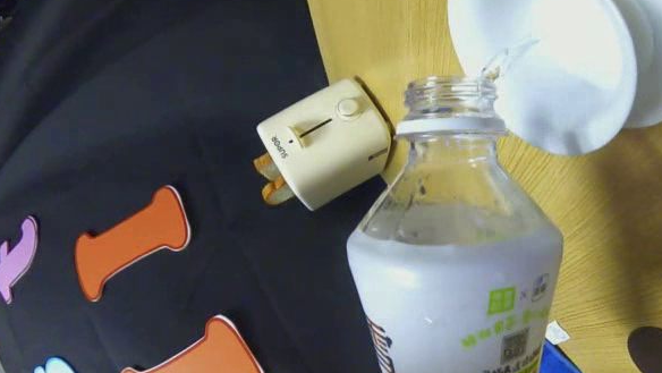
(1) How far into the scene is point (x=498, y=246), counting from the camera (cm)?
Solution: 7.0
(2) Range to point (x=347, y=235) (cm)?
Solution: 64.1
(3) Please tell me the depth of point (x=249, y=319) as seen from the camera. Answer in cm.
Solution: 57.8
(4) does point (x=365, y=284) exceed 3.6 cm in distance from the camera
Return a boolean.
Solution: true
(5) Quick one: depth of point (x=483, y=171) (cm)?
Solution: 8.7
